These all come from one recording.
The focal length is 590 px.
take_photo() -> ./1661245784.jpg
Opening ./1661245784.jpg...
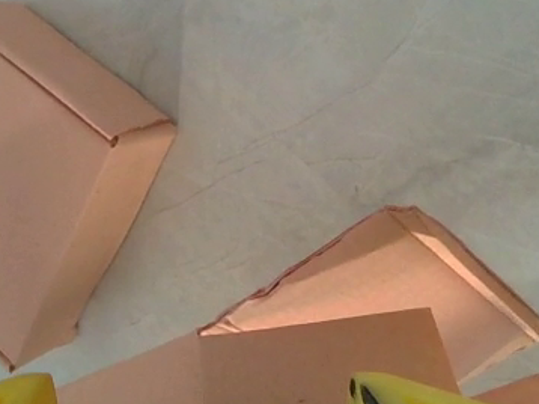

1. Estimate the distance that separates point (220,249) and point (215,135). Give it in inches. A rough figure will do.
The estimated distance from point (215,135) to point (220,249) is 2 inches.
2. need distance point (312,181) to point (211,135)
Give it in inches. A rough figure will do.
As the crow flies, point (312,181) to point (211,135) is 2 inches.
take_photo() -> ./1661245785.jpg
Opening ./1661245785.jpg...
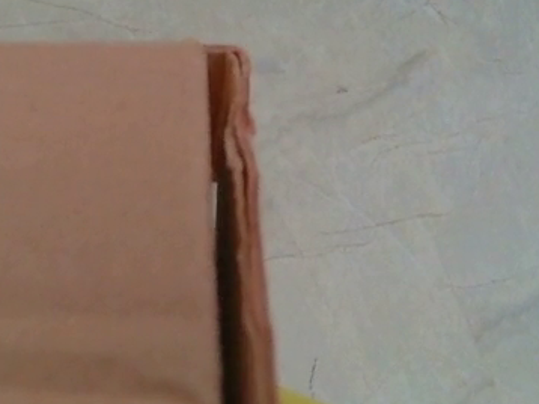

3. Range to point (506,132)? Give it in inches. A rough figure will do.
The depth of point (506,132) is 11 inches.
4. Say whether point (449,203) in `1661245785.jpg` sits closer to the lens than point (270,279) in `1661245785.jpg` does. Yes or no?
No.
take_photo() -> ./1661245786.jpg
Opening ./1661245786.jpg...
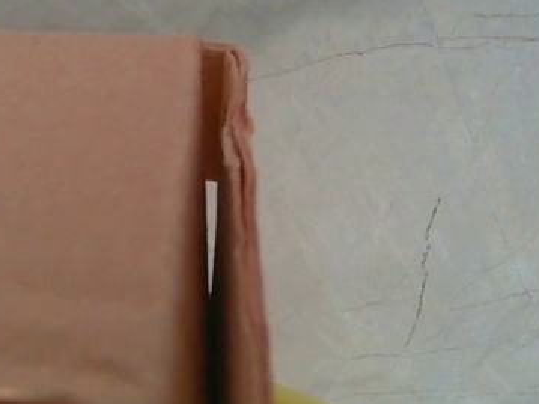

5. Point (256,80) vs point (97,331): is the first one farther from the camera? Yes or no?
Yes.
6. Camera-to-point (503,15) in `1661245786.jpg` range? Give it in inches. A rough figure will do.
The depth of point (503,15) in `1661245786.jpg` is 7 inches.
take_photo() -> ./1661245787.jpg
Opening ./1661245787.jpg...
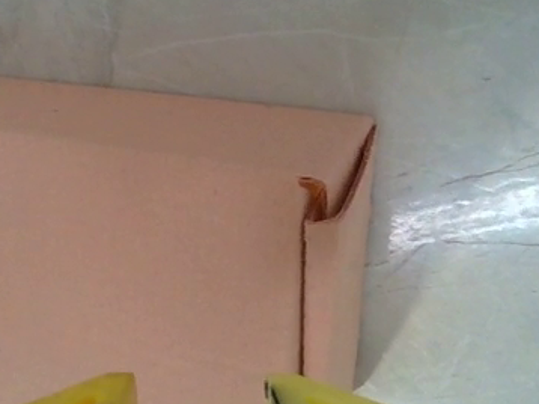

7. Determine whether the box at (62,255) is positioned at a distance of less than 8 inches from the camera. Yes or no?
Yes.
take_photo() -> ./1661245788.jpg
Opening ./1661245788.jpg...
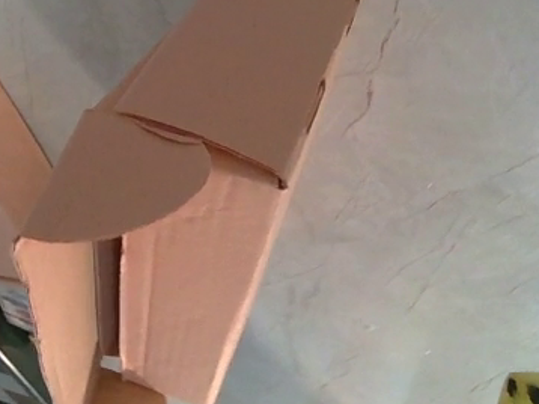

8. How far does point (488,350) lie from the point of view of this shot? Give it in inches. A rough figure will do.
The camera is separated from point (488,350) by 13 inches.
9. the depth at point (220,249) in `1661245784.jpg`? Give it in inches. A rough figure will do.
The distance between the lens and point (220,249) in `1661245784.jpg` is 10 inches.
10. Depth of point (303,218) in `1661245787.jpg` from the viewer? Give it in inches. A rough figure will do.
The camera sees point (303,218) in `1661245787.jpg` at a depth of 4 inches.
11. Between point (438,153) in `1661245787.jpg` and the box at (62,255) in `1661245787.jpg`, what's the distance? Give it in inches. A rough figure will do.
From point (438,153) in `1661245787.jpg` to the box at (62,255) in `1661245787.jpg` it is 3 inches.
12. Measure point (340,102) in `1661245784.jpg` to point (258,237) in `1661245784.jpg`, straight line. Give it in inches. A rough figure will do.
The distance separating point (340,102) in `1661245784.jpg` and point (258,237) in `1661245784.jpg` is roughly 3 inches.
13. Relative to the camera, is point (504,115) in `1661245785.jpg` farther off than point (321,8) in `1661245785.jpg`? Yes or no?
Yes.
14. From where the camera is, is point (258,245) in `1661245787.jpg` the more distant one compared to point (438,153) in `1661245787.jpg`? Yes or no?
No.
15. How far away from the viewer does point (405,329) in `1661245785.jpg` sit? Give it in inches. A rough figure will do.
In camera coordinates, point (405,329) in `1661245785.jpg` has a depth of 10 inches.
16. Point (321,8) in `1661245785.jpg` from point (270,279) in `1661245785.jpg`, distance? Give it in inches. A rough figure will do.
Measured in 3D, the distance from point (321,8) in `1661245785.jpg` to point (270,279) in `1661245785.jpg` is 4 inches.
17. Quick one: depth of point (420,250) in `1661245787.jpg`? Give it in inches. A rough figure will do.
From the lens, point (420,250) in `1661245787.jpg` is about 6 inches away.
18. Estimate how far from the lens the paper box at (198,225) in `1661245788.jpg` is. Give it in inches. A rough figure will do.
From where the picture was taken, the paper box at (198,225) in `1661245788.jpg` is about 6 inches away.
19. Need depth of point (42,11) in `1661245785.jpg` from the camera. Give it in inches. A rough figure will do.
Seen from the camera, point (42,11) in `1661245785.jpg` lies at a depth of 8 inches.
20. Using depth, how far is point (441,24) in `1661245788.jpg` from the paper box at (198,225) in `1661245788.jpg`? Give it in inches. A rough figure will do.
Point (441,24) in `1661245788.jpg` and the paper box at (198,225) in `1661245788.jpg` are 4 inches apart.
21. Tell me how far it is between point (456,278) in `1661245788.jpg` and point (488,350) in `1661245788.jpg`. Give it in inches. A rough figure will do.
From point (456,278) in `1661245788.jpg` to point (488,350) in `1661245788.jpg` it is 2 inches.
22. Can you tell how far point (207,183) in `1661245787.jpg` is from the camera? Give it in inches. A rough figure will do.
The depth of point (207,183) in `1661245787.jpg` is 4 inches.
